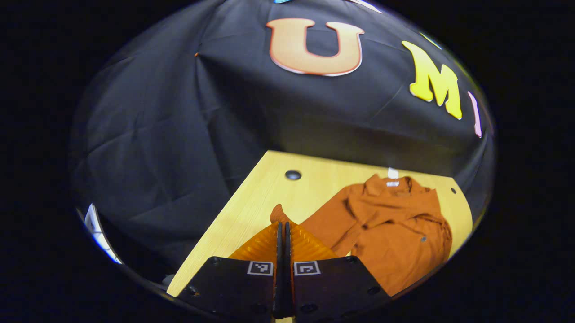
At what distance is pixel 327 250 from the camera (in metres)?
0.081

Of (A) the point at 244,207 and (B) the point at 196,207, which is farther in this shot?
(B) the point at 196,207

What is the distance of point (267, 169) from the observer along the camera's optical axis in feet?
1.502

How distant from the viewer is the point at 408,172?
43.8 cm

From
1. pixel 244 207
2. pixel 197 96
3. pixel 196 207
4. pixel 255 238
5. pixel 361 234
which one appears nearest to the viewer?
pixel 255 238

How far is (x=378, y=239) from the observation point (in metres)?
0.221

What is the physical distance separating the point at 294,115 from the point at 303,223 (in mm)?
345

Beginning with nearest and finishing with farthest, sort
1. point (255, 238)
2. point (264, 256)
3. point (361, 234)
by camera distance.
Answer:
point (264, 256) → point (255, 238) → point (361, 234)

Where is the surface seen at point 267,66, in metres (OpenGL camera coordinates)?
(-0.053, 0.325, -0.321)

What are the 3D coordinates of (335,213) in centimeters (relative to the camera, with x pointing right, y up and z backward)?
(11.2, -12.6, -30.0)

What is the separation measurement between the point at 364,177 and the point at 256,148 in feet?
1.383

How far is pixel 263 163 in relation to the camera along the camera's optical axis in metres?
0.490

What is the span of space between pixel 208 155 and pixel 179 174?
0.473ft

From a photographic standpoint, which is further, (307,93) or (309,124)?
(309,124)

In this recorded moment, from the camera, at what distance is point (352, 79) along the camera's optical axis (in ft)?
0.992

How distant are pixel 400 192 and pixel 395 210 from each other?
0.402 feet

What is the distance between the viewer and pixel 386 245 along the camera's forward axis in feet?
0.666

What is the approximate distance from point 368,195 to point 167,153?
655 mm

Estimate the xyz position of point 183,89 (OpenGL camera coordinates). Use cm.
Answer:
(-34.2, 28.6, -32.2)

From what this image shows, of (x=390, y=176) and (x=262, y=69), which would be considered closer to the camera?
(x=262, y=69)

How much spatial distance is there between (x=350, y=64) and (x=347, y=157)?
14.09 inches

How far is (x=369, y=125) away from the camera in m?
0.371

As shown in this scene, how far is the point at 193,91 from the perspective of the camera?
1.159 ft
